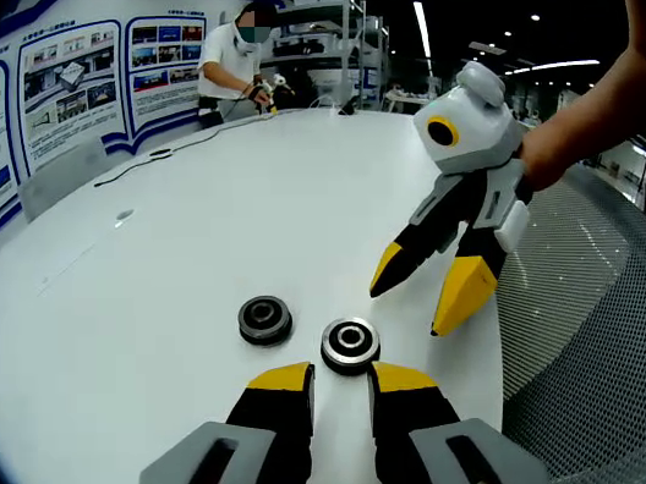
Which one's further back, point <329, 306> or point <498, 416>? point <329, 306>
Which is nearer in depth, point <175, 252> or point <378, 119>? point <175, 252>
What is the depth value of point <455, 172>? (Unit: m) 0.198
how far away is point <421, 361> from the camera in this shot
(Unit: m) 0.174
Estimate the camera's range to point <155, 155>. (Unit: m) 0.751
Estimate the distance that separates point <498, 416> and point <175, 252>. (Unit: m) 0.376
